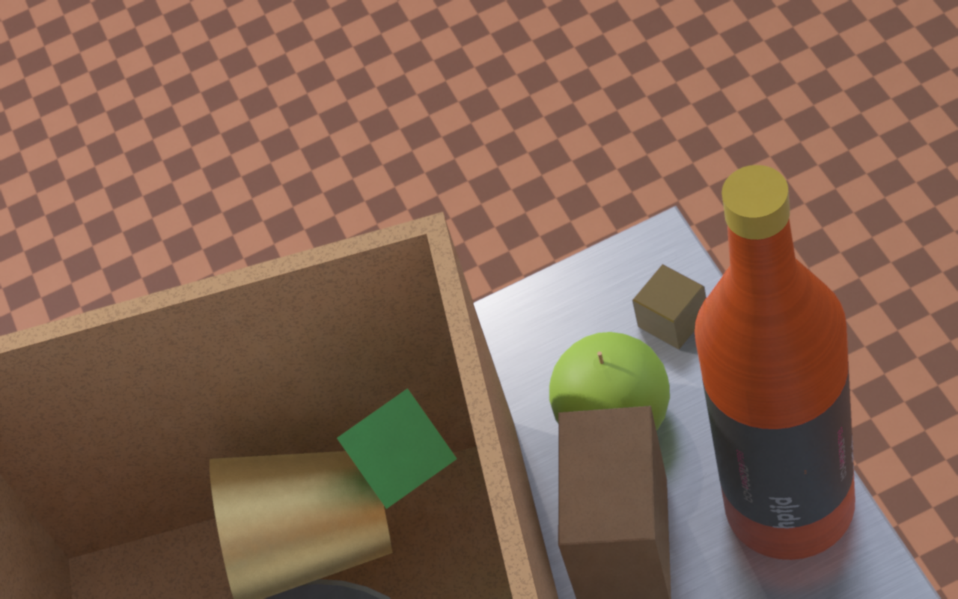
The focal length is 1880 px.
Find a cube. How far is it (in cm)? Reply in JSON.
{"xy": [669, 306], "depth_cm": 115.7}
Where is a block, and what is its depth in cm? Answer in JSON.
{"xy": [397, 448], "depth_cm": 99.8}
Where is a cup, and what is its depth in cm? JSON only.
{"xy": [293, 520], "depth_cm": 102.9}
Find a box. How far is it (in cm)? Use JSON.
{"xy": [613, 505], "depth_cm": 102.4}
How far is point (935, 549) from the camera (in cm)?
196.0
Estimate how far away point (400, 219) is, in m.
2.338
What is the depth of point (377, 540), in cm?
104.5
